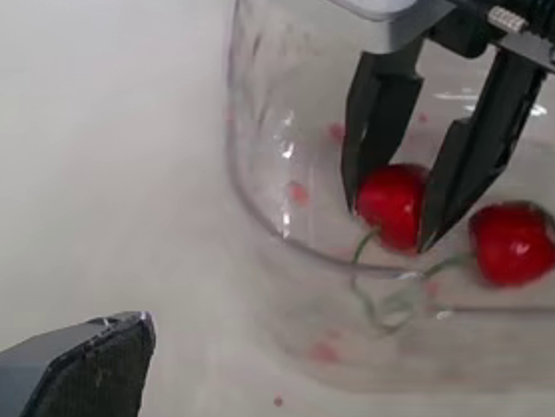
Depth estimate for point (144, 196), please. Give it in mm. 292
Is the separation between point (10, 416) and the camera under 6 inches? yes
